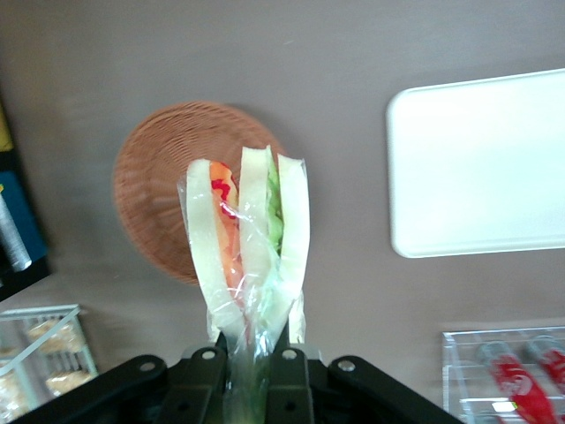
- tray position in the image: column 480, row 163
- closest between the point at column 80, row 169 and the sandwich at column 251, row 238: the sandwich at column 251, row 238
- distance from camera to the basket at column 169, row 190: 575 mm
